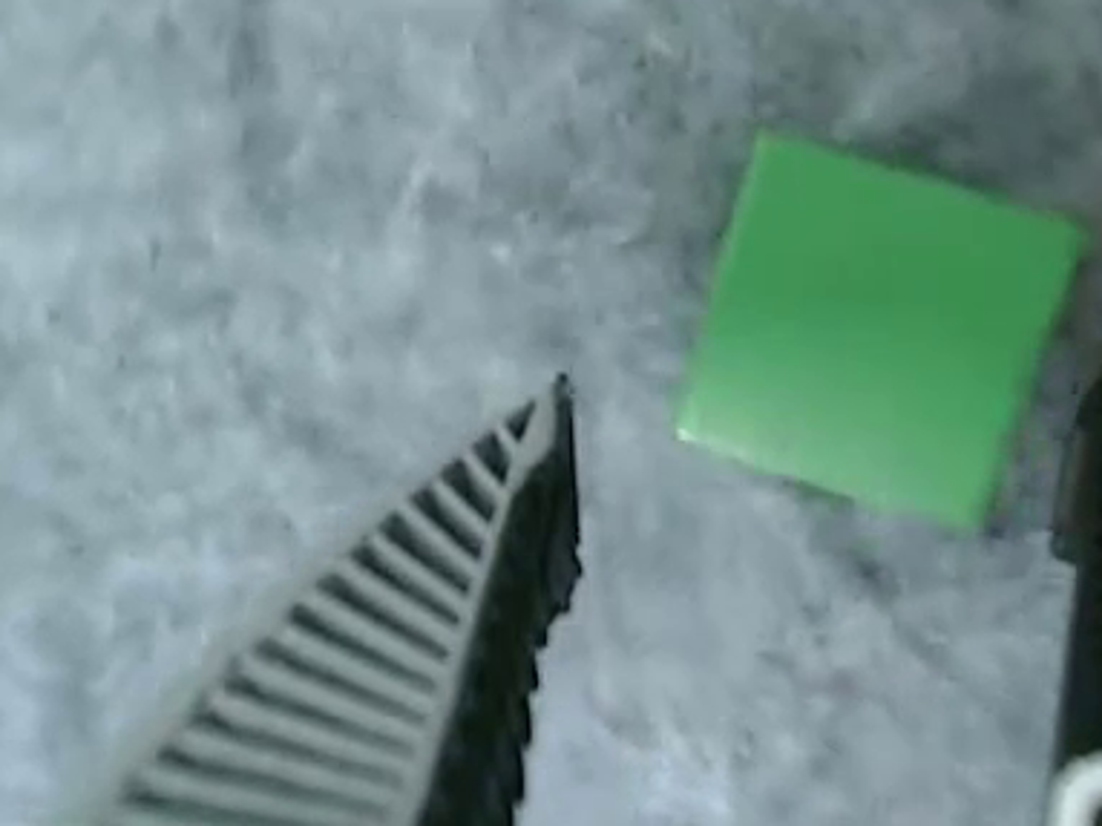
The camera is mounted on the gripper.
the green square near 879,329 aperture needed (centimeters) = 3.5
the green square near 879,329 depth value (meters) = 0.137
